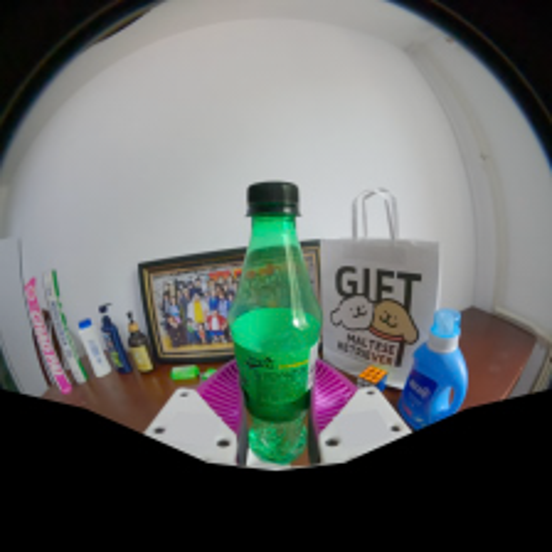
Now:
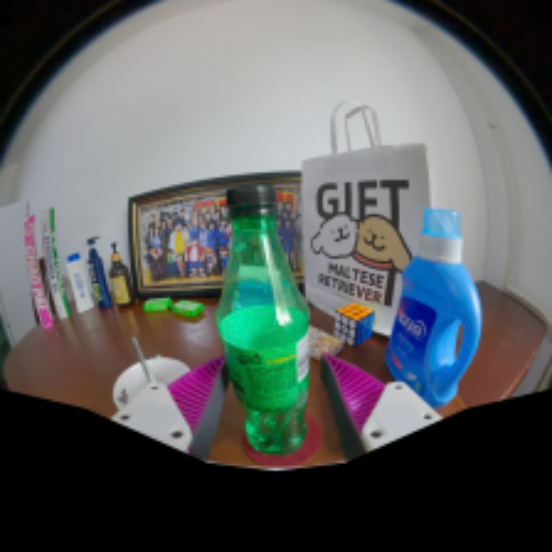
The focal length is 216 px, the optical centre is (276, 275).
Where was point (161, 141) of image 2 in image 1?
[166, 201]
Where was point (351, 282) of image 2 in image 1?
[367, 349]
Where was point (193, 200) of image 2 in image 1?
[208, 270]
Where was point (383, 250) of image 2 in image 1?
[395, 327]
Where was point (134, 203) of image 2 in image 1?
[145, 269]
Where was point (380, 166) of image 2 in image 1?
[398, 259]
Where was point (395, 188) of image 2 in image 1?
[409, 280]
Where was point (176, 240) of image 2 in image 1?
[194, 309]
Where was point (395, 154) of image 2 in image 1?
[412, 249]
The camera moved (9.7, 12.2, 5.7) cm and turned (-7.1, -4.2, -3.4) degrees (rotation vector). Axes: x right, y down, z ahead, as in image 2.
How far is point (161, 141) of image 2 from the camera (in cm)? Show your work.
Match in image 1: (166, 201)
Lens distortion: too large to triangulate
Depth ~ 57.5 cm
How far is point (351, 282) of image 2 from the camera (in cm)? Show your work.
Match in image 1: (367, 349)
Lens distortion: too large to triangulate
Depth ~ 41.7 cm
